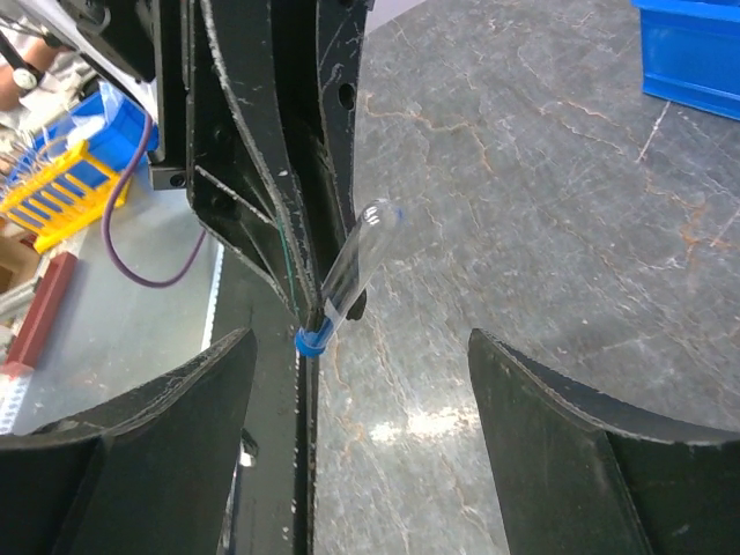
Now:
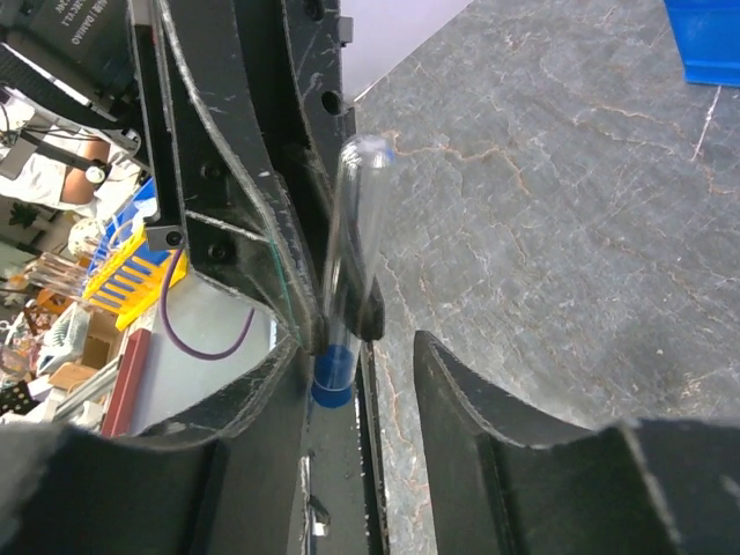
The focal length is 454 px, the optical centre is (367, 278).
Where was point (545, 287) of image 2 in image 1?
[493, 256]
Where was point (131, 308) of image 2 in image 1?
[55, 230]
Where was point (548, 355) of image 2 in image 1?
[487, 316]
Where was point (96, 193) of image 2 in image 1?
[22, 100]
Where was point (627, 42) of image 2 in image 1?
[598, 47]
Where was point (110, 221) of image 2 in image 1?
[39, 133]
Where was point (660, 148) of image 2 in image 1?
[612, 147]
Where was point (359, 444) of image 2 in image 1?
[296, 383]
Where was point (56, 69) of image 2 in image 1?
out of view
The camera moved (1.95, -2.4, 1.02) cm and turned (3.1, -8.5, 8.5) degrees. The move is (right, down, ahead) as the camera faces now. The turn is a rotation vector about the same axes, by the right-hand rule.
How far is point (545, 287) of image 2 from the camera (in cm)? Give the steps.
Same point in image 1: (493, 256)
Lens distortion: small
Corrected for the turn = (493, 256) rotated by (-3.1, 8.5, -8.5) degrees = (565, 256)
Parallax in y = 256 - 287 = -31 px
Pixels from centre = 256 - 278 = -22 px
Depth = (focal length * move down - pixels from centre * move ahead) / parallax = (454 * (-2.4) - (-22) * 1.02) / (-31) = (-1089.6 - (-22.44)) / (-31) = -1067.16 / (-31) = 34.4 cm
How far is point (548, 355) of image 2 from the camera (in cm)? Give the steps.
Same point in image 1: (487, 316)
Lens distortion: small
Corrected for the turn = (487, 316) rotated by (-3.1, 8.5, -8.5) degrees = (570, 319)
Parallax in y = 319 - 355 = -36 px
Pixels from centre = 319 - 278 = 41 px
Depth = (focal length * move down - pixels from centre * move ahead) / parallax = (454 * (-2.4) - 41 * 1.02) / (-36) = (-1089.6 - 41.82) / (-36) = -1131.42 / (-36) = 31.4 cm
